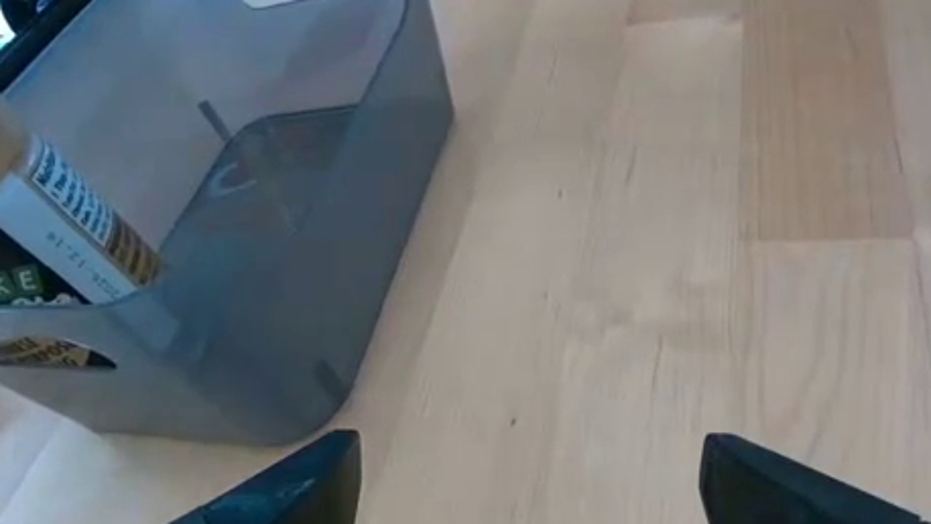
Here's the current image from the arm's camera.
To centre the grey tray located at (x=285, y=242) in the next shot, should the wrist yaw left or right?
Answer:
Left
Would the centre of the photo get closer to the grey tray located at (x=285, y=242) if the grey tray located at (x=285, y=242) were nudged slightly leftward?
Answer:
No
